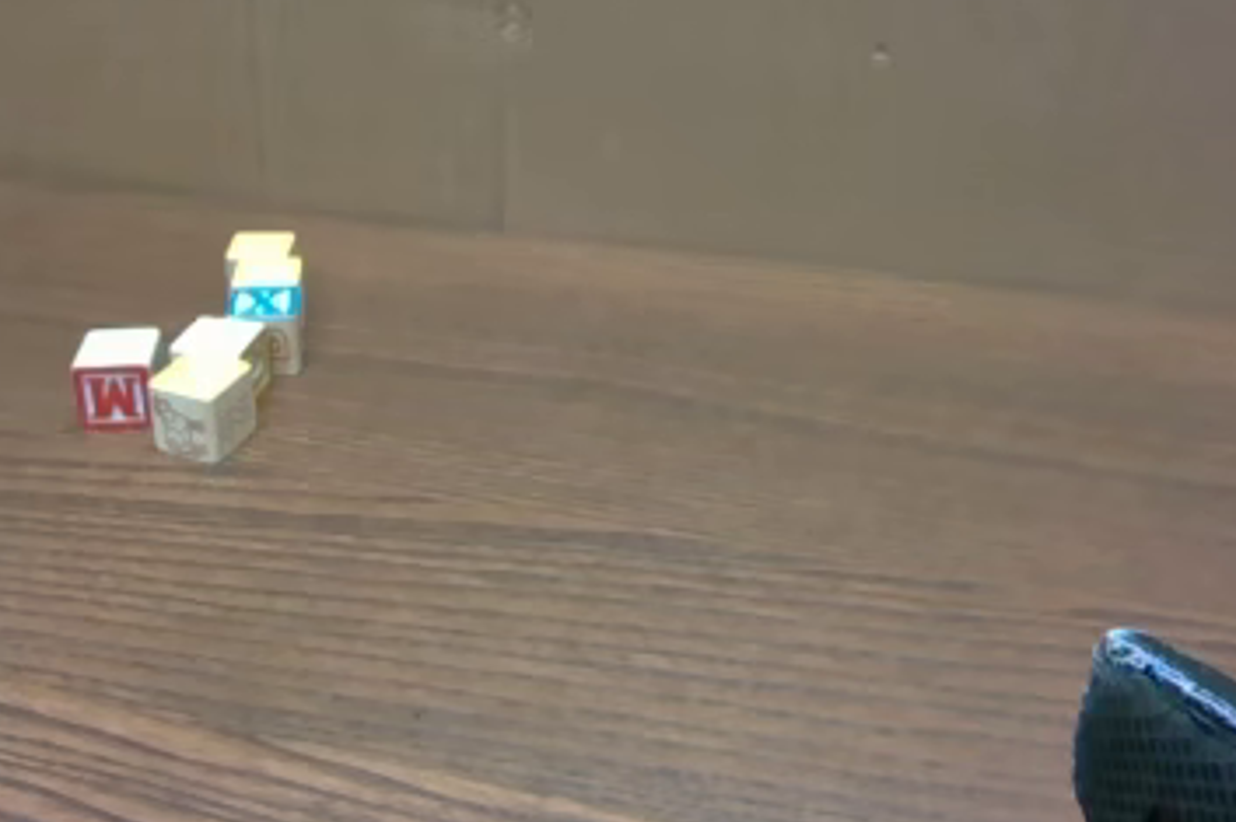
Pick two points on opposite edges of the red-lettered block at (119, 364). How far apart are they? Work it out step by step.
Physical span ≈ 4.0 cm
Edges: (119, 330), (119, 428)
Span in the image = 428 - 330 = 98 px
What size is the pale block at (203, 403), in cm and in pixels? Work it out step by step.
Physical span ≈ 3.9 cm
Edges: (203, 358), (203, 459)
Span in the image = 459 - 358 = 101 px
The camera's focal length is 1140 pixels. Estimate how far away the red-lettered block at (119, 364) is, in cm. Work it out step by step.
Distance = focal length * physical span / span in the image = 1140 * 4.0 / 98 = 46.5 cm
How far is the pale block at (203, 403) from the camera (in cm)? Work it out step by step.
Distance = focal length * physical span / span in the image = 1140 * 3.9 / 101 = 44.0 cm
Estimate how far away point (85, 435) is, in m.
0.459
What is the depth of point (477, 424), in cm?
47.2
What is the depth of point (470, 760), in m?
0.315
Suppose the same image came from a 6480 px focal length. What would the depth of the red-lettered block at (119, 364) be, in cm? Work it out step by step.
Distance = focal length * physical span / span in the image = 6480 * 4.0 / 98 = 264.5 cm
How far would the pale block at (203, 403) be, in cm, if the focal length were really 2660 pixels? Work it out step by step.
Distance = focal length * physical span / span in the image = 2660 * 3.9 / 101 = 102.7 cm
